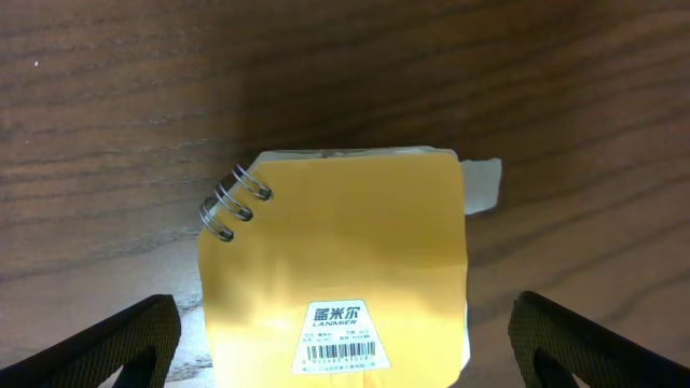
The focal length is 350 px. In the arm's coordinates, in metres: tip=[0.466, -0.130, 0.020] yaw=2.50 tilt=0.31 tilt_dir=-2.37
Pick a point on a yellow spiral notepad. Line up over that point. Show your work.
Yellow spiral notepad: at (334, 253)
Spot straight below the gripper: (340, 313)
Gap right in the image ≈ -0.002 m
Gap up in the image ≈ 0.017 m
Image right, in the arm's axes = (cos(yaw), sin(yaw)) = (cos(2.50), sin(2.50)) = (-0.801, 0.598)
Image up, in the arm's axes = (-sin(yaw), cos(yaw)) = (-0.598, -0.801)
Move = gap right × image right + gap up × image up = -0.002 × (-0.801, 0.598) + 0.017 × (-0.598, -0.801) = (-0.009, -0.015) m
Goal = tip + move = (0.466, -0.130) + (-0.009, -0.015) = (0.457, -0.145) m
Distance to move = √((-0.009)² + (-0.015)²) = 0.017 m
Lined up before moving (within 0.02 m)? 0.017 < 0.02, so yes
